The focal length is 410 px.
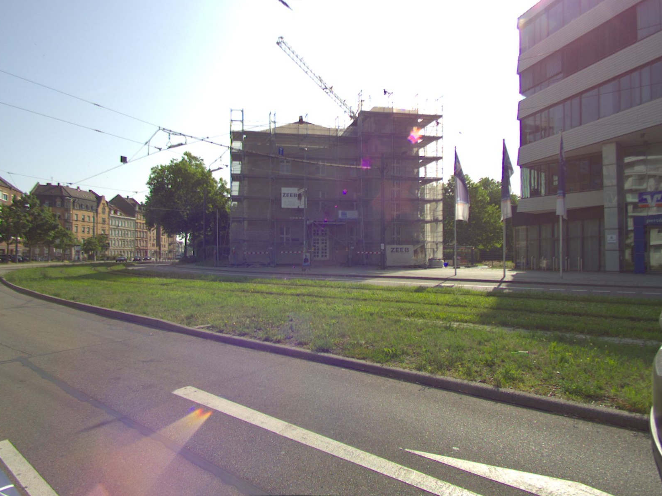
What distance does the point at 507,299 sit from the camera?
12.5m

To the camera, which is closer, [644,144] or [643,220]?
[643,220]

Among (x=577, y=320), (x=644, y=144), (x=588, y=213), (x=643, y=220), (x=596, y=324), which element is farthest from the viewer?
(x=588, y=213)

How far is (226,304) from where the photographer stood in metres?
10.6

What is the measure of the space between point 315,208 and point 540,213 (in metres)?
19.0

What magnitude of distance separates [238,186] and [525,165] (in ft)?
80.0

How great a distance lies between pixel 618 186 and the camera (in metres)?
28.0

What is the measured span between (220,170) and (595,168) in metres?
26.4

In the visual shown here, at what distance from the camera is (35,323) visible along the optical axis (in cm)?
866

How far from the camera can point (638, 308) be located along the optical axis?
10.5 m

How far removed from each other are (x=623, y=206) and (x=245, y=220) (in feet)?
94.5

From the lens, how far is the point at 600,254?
31.1m

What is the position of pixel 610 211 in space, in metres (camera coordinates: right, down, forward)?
(18.00, -2.29, 28.25)

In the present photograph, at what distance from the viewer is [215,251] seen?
3934 centimetres

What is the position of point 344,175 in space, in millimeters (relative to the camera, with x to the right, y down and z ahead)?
(1260, -7112, 41959)

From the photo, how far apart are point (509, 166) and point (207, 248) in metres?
35.7

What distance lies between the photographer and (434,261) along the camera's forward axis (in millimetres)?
39529

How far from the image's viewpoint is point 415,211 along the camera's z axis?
41960mm

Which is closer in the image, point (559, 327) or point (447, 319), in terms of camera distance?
point (559, 327)

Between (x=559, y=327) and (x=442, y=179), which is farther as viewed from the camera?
(x=442, y=179)

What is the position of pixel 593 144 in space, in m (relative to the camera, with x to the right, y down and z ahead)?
(16.99, -6.57, 28.23)

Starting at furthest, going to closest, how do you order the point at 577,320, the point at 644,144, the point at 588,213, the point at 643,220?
the point at 588,213
the point at 644,144
the point at 643,220
the point at 577,320

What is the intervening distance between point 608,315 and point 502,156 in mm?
14736
